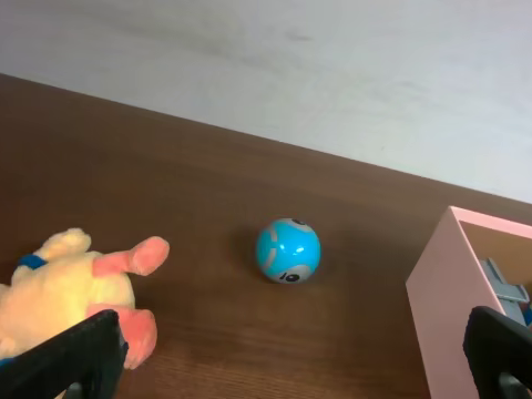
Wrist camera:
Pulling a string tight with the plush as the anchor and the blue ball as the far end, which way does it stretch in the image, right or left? right
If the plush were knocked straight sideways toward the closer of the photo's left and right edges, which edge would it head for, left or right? left
